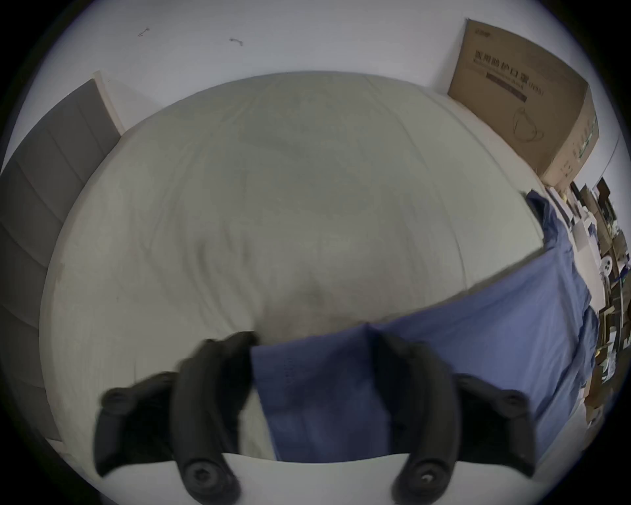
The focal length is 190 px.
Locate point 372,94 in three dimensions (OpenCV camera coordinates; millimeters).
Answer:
(124, -352, 301)

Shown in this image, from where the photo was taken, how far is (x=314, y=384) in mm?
84

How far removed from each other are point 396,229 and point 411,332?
0.073 metres

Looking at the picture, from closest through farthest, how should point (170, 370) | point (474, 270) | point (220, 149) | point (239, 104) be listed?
1. point (170, 370)
2. point (474, 270)
3. point (220, 149)
4. point (239, 104)

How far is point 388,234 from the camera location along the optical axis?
127 mm

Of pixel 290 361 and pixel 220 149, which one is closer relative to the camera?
pixel 290 361

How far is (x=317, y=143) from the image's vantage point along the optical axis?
0.180 m

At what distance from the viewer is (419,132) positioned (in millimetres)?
214

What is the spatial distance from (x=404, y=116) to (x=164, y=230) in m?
0.376

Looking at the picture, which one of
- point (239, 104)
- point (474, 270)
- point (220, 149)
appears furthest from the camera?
point (239, 104)

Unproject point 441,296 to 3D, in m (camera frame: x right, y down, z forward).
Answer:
(0.085, 0.029, 0.106)

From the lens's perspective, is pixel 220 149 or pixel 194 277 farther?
pixel 220 149

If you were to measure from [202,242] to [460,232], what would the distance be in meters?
0.212

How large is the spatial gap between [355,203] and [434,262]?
0.075m

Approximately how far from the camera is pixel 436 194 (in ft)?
0.492

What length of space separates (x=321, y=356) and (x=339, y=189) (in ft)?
0.401

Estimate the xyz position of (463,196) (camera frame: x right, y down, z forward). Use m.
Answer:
(0.157, -0.061, 0.153)

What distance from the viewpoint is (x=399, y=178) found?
0.157m

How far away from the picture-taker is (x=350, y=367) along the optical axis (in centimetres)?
9.2

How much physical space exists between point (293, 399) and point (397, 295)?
0.282 feet

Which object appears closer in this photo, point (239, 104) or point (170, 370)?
point (170, 370)

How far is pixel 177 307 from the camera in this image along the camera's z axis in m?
0.101

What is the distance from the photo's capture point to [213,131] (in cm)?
21.1
